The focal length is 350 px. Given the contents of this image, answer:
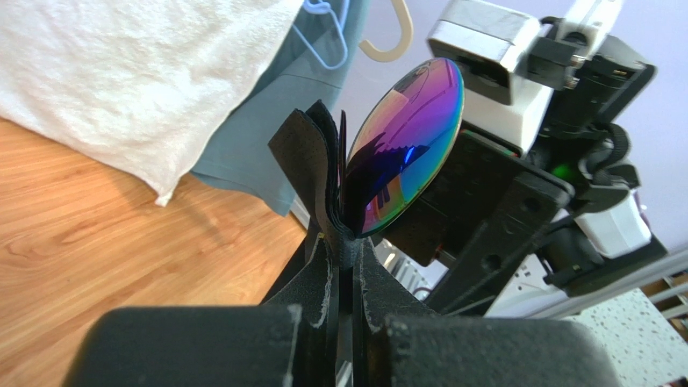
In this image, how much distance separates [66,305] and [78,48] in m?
0.279

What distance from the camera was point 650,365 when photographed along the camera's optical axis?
82.33 inches

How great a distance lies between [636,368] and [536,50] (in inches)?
111.41

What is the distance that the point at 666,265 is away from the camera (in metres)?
0.700

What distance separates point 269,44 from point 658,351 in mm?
2780

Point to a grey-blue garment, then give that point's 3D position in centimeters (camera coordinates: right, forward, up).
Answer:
(250, 161), at (-13.7, 48.8, 5.0)

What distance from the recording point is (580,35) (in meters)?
0.178

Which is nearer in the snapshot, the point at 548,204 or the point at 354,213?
the point at 354,213

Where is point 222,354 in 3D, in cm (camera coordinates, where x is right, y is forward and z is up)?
(-1.1, 3.0, -1.4)

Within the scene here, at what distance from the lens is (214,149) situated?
0.478m

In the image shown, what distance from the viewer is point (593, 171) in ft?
0.827

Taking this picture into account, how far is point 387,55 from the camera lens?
1.710ft

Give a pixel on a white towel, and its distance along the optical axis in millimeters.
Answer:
(121,72), 403 millimeters

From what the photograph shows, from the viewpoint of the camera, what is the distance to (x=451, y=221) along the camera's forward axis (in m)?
0.206

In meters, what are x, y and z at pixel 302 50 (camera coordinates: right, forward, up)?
(-0.056, 0.420, 0.176)

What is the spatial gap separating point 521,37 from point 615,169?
0.179 m

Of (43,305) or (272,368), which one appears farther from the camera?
(43,305)

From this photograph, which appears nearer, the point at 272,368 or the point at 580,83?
the point at 272,368

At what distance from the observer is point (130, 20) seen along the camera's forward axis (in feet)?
1.191
